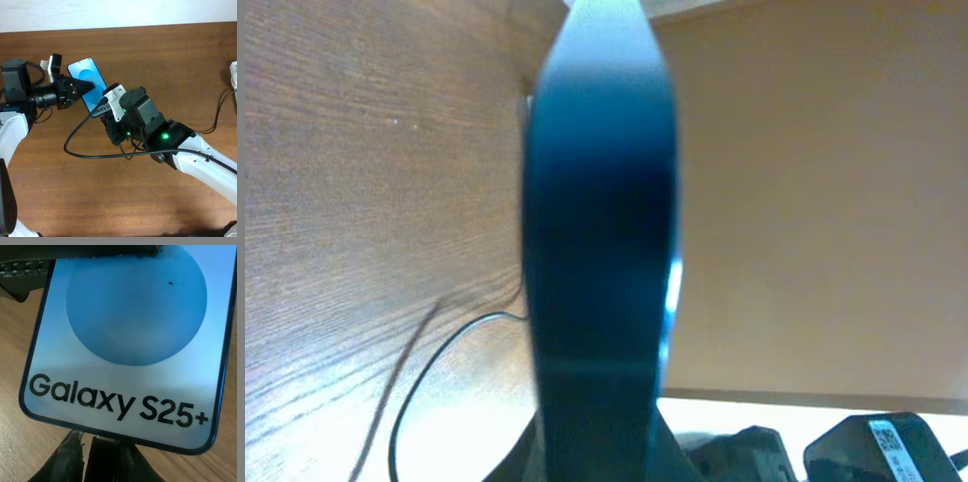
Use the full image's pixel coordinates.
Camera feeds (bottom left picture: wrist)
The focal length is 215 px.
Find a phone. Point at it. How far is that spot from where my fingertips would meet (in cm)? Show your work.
Where the fingertips would meet: pixel (99, 441), depth ≈ 9.5 cm
Phone: pixel (127, 344), depth ≈ 8.1 cm
Ahead = object depth - fingertip depth = 8.1 - 9.5 = -1.4 cm
Right of the fingertips ≈ 1.1 cm
Down from the fingertips ≈ -4.2 cm
Distance = √(ahead² + right² + down²) = √((-1.4)² + 1.1² + (-4.2)²) = 4.6 cm
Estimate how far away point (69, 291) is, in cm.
8.7
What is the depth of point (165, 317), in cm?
8.1
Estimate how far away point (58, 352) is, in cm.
8.4
